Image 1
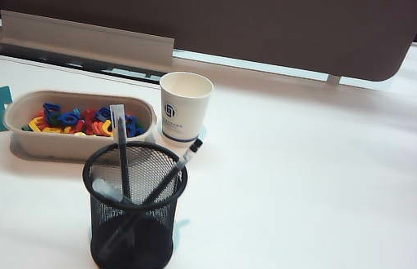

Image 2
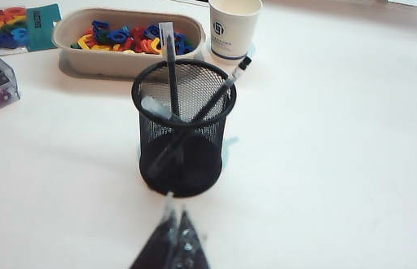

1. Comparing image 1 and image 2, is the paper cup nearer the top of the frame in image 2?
yes
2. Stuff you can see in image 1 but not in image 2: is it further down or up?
up
